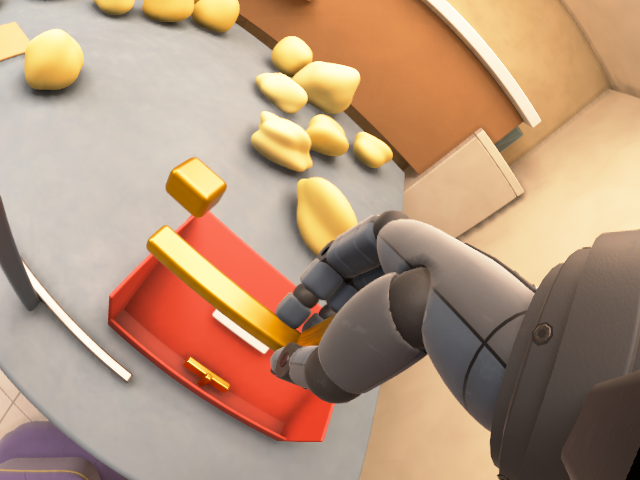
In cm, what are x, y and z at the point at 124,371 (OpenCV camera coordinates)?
(-24.3, 16.4, 27.1)

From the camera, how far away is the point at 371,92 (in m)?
1.509

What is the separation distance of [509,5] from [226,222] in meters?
2.224

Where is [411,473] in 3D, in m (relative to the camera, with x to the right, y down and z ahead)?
(0.375, 0.958, 0.853)

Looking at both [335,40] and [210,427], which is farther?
[335,40]

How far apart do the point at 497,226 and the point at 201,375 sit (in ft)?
5.831

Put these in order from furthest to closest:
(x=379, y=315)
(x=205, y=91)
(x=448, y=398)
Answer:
(x=448, y=398) → (x=205, y=91) → (x=379, y=315)

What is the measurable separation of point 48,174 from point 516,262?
174.8cm

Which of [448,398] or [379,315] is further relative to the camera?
[448,398]

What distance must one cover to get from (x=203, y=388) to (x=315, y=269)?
309mm

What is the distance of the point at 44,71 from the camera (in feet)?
0.963

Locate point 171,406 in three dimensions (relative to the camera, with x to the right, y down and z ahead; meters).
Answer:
(-0.195, 0.219, 0.295)

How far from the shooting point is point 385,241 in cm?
9.8

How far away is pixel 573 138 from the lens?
1.310 metres

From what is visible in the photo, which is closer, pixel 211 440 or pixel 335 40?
pixel 211 440

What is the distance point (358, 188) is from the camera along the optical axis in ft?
3.257

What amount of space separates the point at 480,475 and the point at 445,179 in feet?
5.093

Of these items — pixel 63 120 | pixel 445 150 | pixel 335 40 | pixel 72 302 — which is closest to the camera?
pixel 72 302

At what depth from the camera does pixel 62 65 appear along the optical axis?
0.321m

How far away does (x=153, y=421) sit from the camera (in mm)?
268

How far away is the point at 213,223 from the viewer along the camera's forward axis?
366mm

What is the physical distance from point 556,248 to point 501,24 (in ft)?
4.990

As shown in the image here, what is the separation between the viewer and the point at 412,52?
1.302m
